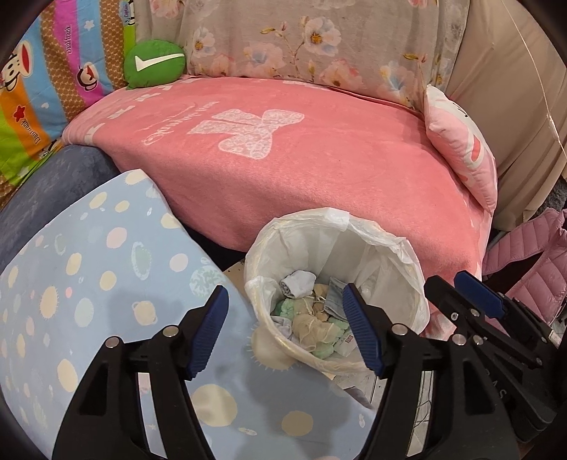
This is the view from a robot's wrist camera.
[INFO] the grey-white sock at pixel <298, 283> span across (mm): 75
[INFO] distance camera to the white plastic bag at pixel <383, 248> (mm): 329
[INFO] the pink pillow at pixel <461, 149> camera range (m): 0.422
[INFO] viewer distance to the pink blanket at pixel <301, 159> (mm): 403
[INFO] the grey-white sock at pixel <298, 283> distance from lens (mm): 426
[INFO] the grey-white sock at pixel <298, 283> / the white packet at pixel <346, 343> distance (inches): 6.4
